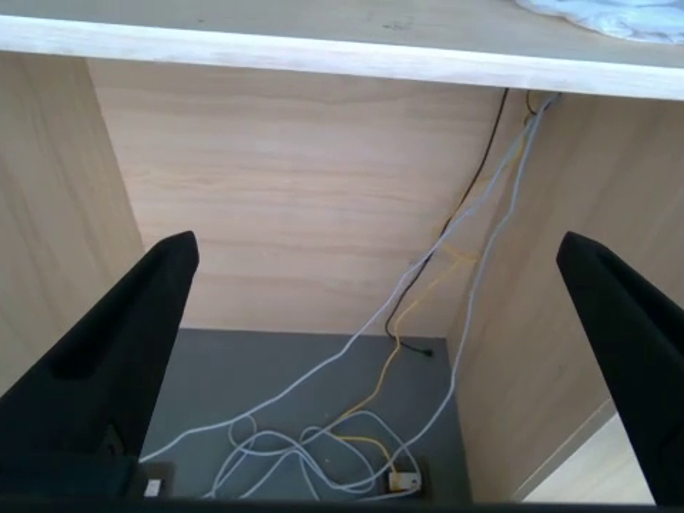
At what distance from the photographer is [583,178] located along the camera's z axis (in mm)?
633

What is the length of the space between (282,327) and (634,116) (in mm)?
870

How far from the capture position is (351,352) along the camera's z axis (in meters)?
1.160

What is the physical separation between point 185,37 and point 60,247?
538 millimetres

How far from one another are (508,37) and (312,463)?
0.926 metres

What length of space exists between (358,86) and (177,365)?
777mm

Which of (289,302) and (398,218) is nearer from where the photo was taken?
(398,218)

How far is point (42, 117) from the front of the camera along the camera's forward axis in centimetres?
62.7

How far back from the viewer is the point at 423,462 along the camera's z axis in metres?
1.005

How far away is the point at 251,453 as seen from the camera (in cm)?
100.9

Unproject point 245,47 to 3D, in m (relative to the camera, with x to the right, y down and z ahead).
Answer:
(-0.052, -0.114, 0.266)

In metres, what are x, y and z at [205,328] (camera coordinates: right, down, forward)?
(-0.337, 0.182, 1.190)

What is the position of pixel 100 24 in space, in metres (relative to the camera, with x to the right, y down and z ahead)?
(-0.130, -0.124, 0.261)

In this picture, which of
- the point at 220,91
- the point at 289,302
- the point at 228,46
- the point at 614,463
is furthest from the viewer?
the point at 289,302

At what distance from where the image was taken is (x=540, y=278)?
2.409ft

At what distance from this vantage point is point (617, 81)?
10.85 inches

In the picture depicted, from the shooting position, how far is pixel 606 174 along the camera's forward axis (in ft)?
1.934

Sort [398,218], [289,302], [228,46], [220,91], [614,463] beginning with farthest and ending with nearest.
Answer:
[289,302] > [398,218] > [220,91] > [614,463] > [228,46]

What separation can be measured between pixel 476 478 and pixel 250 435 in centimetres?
48.2

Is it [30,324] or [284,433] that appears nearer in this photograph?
[30,324]

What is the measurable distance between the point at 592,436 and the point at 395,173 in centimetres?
50.7

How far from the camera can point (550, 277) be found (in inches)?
27.96
